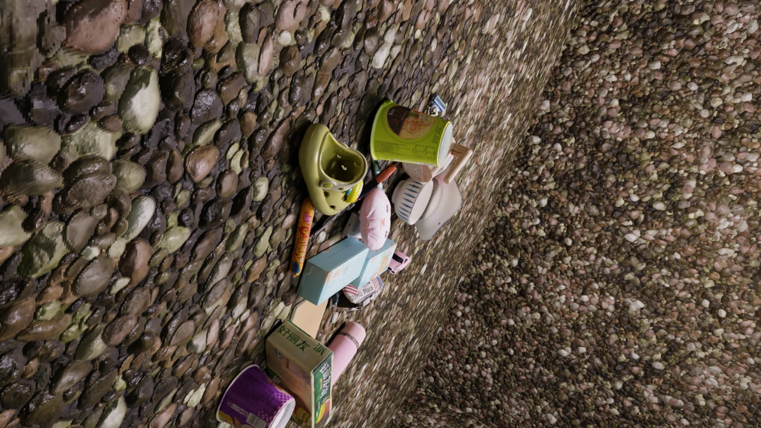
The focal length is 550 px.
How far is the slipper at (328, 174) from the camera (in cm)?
80.4
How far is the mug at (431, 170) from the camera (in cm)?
120.5
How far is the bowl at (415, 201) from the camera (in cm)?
126.6
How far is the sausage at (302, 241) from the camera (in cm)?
88.0
